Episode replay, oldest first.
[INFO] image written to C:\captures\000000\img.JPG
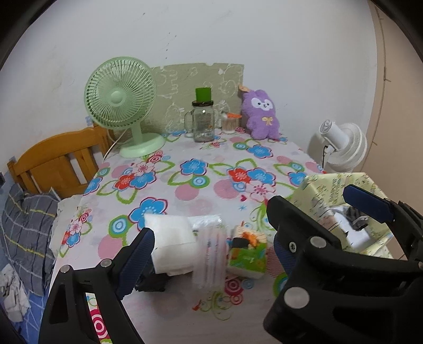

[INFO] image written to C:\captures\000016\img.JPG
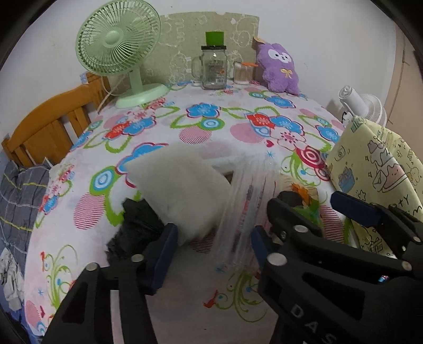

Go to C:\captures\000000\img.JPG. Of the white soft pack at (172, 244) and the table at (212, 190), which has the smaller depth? the white soft pack
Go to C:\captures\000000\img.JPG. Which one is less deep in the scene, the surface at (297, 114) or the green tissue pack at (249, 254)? the green tissue pack at (249, 254)
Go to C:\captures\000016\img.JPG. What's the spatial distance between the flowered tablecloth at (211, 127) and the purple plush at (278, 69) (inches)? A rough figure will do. 14 inches
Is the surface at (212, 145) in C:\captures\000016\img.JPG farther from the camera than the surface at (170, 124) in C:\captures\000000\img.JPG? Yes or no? no
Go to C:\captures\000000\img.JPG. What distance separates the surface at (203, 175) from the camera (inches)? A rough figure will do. 16 inches
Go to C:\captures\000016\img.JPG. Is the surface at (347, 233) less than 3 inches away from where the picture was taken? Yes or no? no
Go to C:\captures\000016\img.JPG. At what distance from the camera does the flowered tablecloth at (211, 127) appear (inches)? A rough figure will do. 11 inches
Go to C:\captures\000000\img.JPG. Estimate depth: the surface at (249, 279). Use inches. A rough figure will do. 8 inches
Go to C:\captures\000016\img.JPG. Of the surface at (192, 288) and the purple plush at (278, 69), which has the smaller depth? the surface at (192, 288)
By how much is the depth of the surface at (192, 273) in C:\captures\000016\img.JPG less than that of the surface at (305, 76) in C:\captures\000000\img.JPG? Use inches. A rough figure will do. 17 inches
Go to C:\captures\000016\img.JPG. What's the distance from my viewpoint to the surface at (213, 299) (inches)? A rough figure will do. 4 inches
